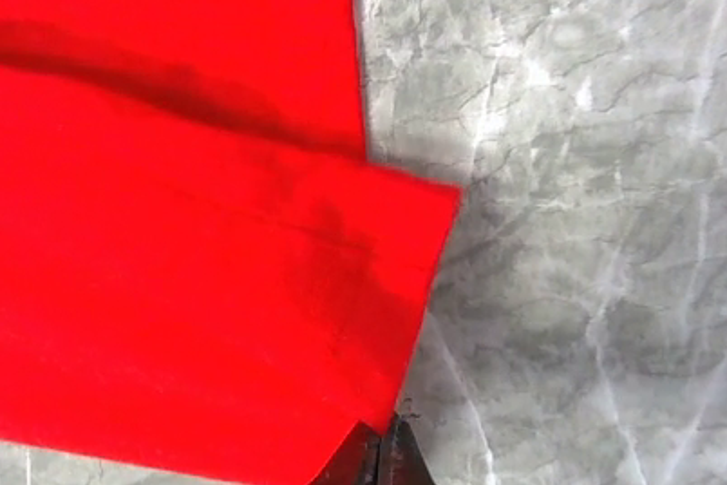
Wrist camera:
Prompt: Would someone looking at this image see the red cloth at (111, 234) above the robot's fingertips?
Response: Yes.

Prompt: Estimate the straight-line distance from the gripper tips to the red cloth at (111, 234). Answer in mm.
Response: About 78 mm.

